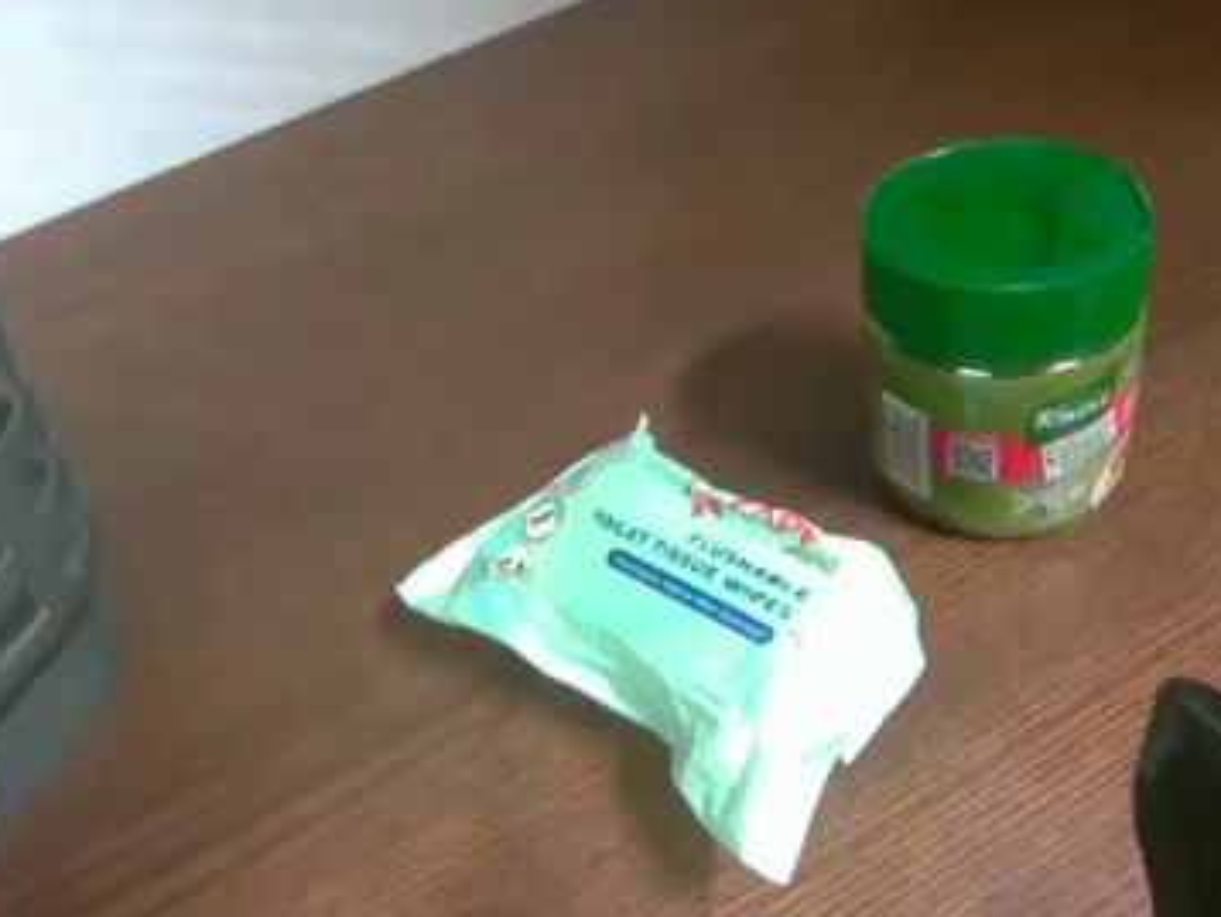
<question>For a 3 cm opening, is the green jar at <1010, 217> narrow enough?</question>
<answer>no</answer>
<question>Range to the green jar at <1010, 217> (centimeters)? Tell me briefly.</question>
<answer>26.5 cm or so.</answer>
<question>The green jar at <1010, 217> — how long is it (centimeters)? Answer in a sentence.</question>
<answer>It comes to about 10.2 cm.</answer>
